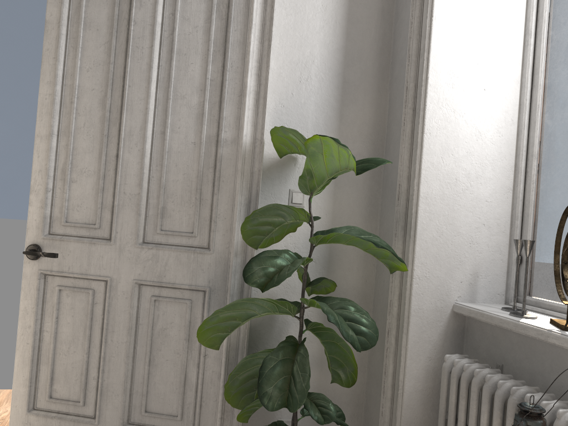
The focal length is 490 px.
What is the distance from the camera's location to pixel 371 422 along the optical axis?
2314 mm

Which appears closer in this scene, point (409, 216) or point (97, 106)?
point (409, 216)

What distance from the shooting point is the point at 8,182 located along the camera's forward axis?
1528 inches

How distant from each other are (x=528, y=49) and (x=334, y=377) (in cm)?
166

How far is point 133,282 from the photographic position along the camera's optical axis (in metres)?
2.31

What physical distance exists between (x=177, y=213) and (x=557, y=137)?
1.68 metres

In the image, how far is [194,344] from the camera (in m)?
2.28

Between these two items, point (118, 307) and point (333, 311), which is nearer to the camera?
point (333, 311)

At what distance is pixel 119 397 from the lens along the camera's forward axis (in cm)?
231

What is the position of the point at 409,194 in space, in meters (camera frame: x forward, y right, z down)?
(2.13, 0.54, -0.10)

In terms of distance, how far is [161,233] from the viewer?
2317 mm

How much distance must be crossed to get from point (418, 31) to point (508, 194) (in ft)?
2.68

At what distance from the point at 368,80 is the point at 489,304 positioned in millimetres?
1181

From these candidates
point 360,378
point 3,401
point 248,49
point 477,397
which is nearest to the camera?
point 477,397

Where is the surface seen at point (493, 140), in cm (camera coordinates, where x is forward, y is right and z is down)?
(216, 92, -34)

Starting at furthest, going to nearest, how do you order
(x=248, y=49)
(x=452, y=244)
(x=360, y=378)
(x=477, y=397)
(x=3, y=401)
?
(x=3, y=401), (x=360, y=378), (x=248, y=49), (x=452, y=244), (x=477, y=397)

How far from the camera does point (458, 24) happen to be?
2.11 metres

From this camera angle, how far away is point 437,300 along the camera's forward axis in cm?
209

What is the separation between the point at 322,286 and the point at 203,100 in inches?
40.4

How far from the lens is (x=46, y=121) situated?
2.41 m

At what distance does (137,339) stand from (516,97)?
2.06m

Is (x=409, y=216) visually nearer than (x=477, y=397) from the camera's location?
No

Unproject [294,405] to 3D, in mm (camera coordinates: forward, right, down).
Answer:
(1678, 37, 641)
